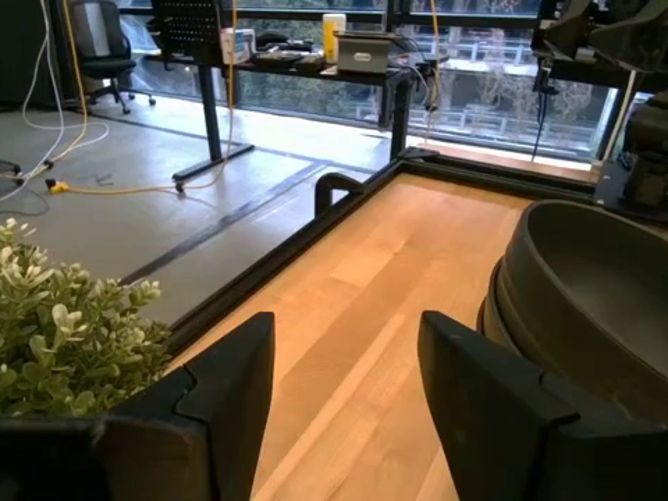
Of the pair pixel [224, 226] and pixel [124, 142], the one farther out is pixel [124, 142].
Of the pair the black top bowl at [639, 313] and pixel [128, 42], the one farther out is pixel [128, 42].
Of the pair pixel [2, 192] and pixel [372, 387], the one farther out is pixel [2, 192].
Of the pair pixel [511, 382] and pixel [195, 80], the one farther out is pixel [195, 80].
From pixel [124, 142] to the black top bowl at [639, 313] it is 3.94 meters.
